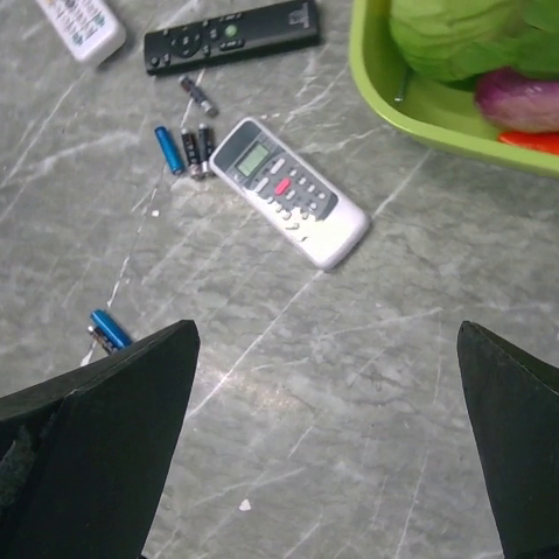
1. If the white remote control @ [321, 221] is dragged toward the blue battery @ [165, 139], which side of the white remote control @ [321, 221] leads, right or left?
left
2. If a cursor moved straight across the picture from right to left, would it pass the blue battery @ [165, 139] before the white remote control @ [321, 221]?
no
